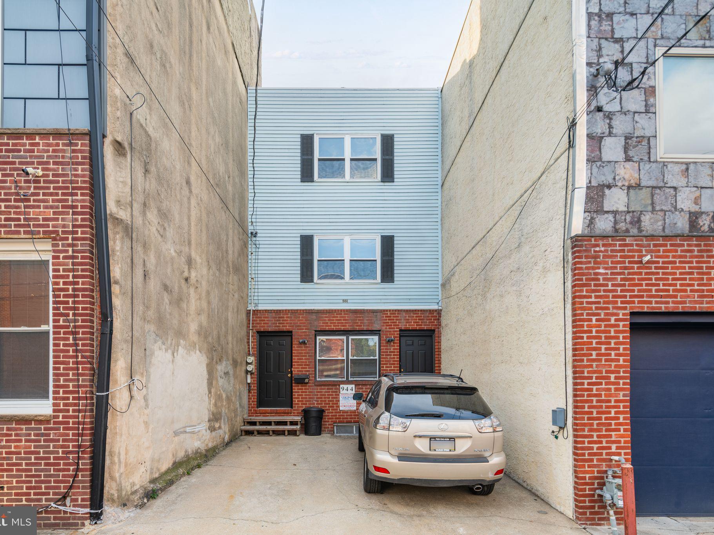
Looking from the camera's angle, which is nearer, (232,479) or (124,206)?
(124,206)

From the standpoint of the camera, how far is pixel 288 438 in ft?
37.9

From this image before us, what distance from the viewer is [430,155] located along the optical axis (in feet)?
45.9

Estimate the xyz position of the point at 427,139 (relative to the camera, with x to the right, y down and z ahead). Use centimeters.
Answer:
(204, -372, 1403)

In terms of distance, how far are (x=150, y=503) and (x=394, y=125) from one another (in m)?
11.3

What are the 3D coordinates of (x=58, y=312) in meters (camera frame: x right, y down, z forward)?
(-3.37, 0.51, 5.41)

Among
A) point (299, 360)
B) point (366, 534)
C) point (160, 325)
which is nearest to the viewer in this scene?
point (366, 534)

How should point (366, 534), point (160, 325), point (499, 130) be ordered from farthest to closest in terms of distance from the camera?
point (499, 130), point (160, 325), point (366, 534)

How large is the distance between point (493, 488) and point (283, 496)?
289 centimetres

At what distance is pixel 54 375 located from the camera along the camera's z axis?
5.35 m

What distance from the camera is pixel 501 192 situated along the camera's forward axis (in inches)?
340

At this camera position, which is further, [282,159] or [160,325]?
[282,159]

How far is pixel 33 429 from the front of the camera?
17.4 ft

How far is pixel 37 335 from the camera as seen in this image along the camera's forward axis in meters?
5.56

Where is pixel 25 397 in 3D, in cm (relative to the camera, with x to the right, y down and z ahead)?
(-379, 149, 549)

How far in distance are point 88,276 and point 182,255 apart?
2720 mm

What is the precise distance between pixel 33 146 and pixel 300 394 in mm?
9123

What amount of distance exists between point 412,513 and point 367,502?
0.68 meters

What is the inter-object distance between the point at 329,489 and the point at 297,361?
618cm

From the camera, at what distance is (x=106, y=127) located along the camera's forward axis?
18.5 feet

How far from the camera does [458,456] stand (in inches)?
235

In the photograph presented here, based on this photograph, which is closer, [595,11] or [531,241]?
[595,11]

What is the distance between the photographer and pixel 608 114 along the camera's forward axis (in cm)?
597
